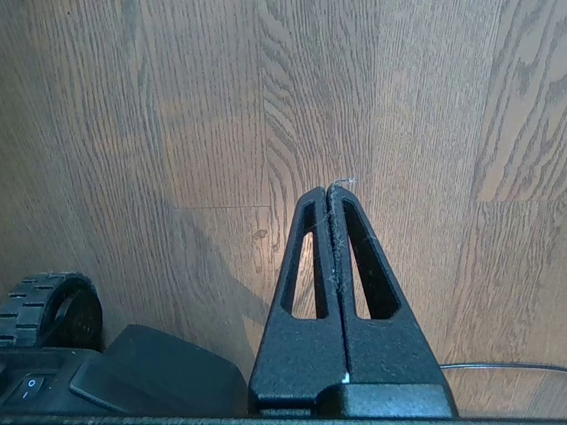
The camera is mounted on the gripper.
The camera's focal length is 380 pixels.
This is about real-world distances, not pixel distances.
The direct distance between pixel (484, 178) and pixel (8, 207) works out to 60.3 centimeters.
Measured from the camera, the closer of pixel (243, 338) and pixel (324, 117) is pixel (324, 117).
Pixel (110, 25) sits 40.9 centimeters from the camera.
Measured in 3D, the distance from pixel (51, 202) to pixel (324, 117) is 36.5 centimeters.
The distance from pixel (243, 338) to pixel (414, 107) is 39.9 centimeters.
